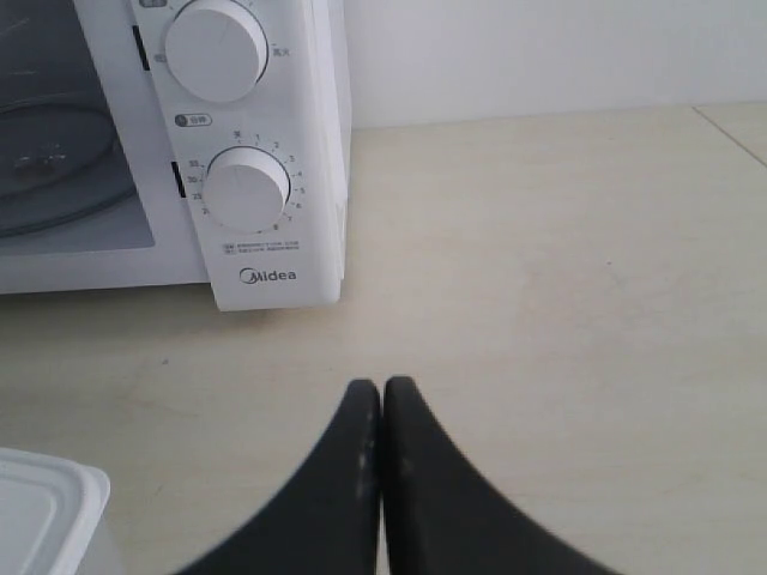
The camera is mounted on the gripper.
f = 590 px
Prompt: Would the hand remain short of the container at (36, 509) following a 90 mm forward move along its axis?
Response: nope

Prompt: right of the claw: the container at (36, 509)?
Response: nope

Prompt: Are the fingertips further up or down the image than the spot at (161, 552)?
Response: up

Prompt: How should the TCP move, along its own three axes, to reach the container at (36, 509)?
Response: 121 mm left, 85 mm down and 68 mm forward

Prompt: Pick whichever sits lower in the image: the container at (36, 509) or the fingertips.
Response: the container at (36, 509)

